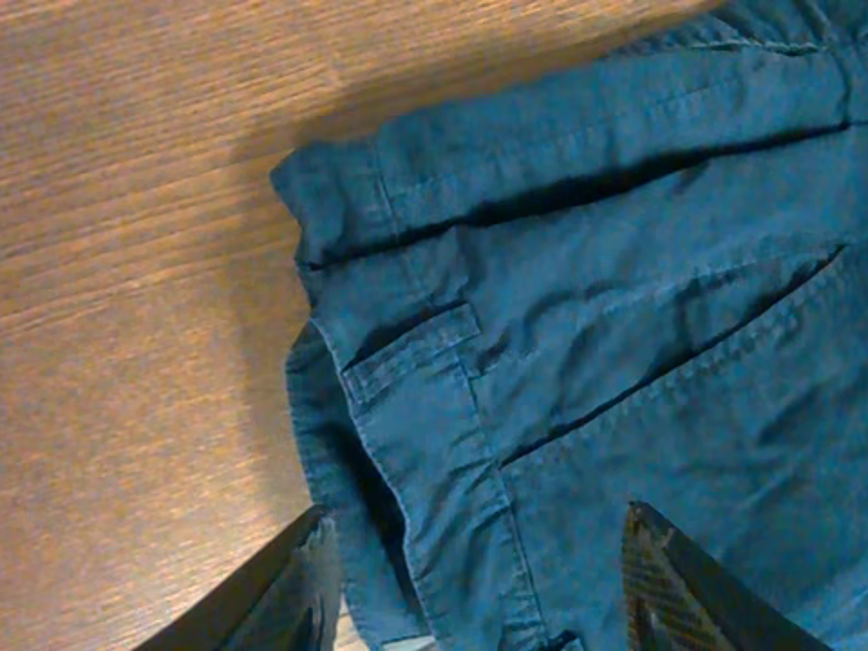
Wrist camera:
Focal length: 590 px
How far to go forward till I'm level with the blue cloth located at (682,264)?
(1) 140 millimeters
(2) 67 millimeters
1
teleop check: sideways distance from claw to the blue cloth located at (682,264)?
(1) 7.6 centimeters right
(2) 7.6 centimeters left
1
